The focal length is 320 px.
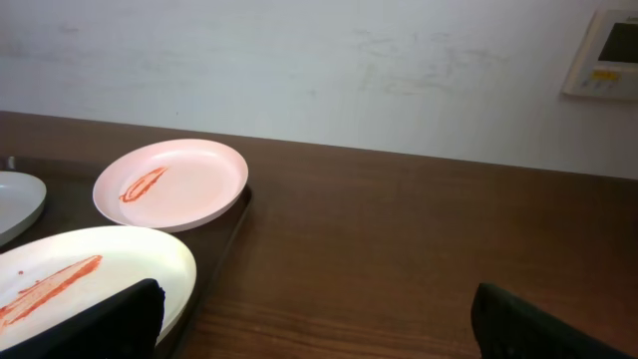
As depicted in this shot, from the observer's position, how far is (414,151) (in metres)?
0.615

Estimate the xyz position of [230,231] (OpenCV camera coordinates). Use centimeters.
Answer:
(-10.1, 6.3, 38.2)

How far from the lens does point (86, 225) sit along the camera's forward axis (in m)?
0.374

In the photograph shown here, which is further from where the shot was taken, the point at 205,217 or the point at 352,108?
the point at 352,108

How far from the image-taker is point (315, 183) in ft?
1.630

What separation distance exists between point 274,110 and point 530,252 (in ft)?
1.509

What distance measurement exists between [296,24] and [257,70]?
10.5cm

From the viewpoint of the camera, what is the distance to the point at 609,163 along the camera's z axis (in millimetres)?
578

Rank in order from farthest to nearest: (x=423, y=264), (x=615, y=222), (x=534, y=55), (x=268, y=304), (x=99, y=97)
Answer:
(x=99, y=97)
(x=534, y=55)
(x=615, y=222)
(x=423, y=264)
(x=268, y=304)

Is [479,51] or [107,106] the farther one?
[107,106]

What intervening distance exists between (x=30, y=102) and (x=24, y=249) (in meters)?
0.527

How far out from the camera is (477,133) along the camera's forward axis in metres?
0.583

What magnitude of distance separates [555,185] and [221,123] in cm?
61.1

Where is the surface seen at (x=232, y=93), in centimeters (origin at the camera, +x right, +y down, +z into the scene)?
(-15.6, -15.9, 60.5)

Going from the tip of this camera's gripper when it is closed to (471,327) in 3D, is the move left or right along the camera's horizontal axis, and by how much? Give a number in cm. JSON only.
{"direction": "right", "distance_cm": 13.9}

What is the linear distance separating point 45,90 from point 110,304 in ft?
2.589

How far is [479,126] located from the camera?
1.891ft

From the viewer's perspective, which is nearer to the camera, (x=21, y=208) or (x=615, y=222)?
(x=21, y=208)

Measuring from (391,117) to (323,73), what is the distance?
0.478 feet

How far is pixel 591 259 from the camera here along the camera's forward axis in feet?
1.246

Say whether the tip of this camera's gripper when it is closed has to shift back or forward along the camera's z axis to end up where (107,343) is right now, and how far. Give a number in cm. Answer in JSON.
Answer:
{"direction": "back", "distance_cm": 2.3}

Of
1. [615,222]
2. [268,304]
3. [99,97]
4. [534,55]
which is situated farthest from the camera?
[99,97]

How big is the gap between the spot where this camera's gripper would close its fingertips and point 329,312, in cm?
21.7

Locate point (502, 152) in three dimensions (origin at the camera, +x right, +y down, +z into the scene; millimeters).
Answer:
(345, -48, 594)

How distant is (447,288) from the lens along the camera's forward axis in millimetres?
327

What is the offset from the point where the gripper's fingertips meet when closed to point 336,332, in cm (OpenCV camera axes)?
(1.8, 9.7, 18.1)

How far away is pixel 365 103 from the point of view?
1.915 feet
